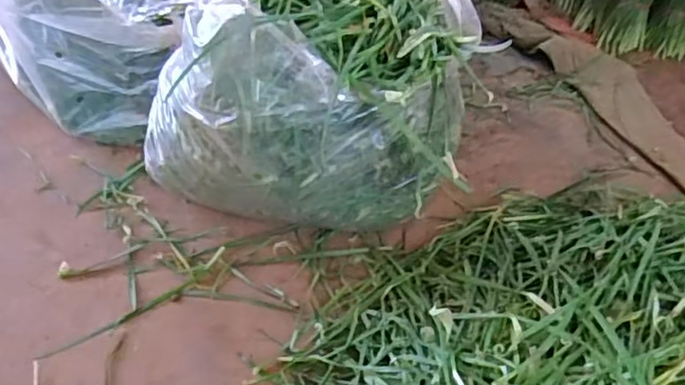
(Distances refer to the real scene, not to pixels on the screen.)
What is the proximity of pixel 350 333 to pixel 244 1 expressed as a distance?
1.663 ft

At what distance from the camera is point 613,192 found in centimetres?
124.4

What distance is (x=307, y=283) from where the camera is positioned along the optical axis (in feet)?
3.421

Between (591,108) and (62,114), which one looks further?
(591,108)

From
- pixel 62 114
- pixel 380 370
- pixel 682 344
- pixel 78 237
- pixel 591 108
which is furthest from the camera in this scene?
pixel 591 108

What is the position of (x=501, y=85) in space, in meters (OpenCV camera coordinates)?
(0.385, -0.252, 1.552)

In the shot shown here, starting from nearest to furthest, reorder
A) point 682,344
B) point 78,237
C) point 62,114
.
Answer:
1. point 682,344
2. point 78,237
3. point 62,114

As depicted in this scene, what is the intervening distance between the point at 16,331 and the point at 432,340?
0.645 metres

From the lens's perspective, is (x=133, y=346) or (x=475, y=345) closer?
(x=475, y=345)

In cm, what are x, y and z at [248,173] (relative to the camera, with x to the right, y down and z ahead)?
(-14.8, -2.6, 97.7)

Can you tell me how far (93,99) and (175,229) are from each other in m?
0.369

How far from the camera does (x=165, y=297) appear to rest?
100.6cm

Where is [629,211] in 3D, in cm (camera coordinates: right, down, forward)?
(44.3, 3.3, 96.4)

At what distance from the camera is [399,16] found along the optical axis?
36.10 inches

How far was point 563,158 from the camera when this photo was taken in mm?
1334

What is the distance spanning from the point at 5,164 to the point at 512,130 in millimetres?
1068

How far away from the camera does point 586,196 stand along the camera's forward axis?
122.1 centimetres

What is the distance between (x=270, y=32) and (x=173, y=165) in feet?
1.021

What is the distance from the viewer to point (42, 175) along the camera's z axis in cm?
121.9

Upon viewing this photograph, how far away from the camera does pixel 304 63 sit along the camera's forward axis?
902mm

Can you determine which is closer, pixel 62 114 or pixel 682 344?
pixel 682 344

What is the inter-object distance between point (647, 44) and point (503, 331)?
1137 mm

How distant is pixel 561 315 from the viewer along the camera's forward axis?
79.7 centimetres
